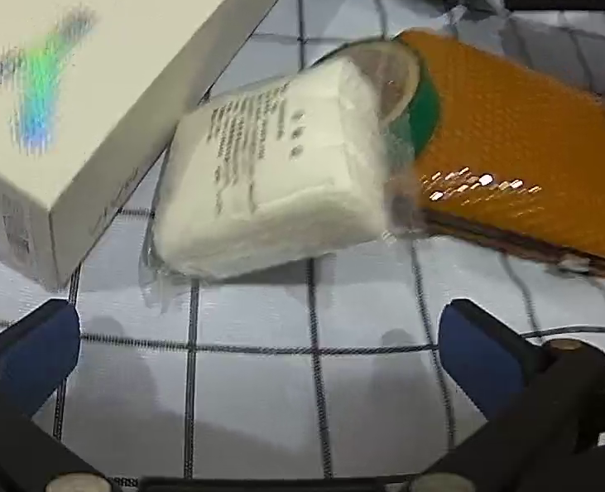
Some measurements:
Estimate the distance that separates point (236, 322) and point (467, 328). Report lengths in centimeters. Round it.
Answer:
7 cm
Please tell me the depth of point (226, 353) as seen from the camera. Report lengths in centimeters. Round it.
Answer:
17 cm
Could you figure out which of point (60, 411) and point (236, 322) is farther away?
Answer:
point (236, 322)
Point (467, 328) is how far from the camera? Report lengths in centimeters. Round it.
Answer:
13 cm
Could you tell me how far apart point (553, 324) and point (407, 159) really are? Report lengths in centimeters. Round it.
Answer:
8 cm
I'm checking: point (407, 159) further than 30 cm from the camera? Return a boolean.
Answer:
false
need distance point (364, 51) to point (226, 353)
Report lengths in centimeters. Round it.
Answer:
10 cm
At what distance from the camera does point (553, 324) appear? Report lengths in centimeters. Round it.
Answer:
19 cm
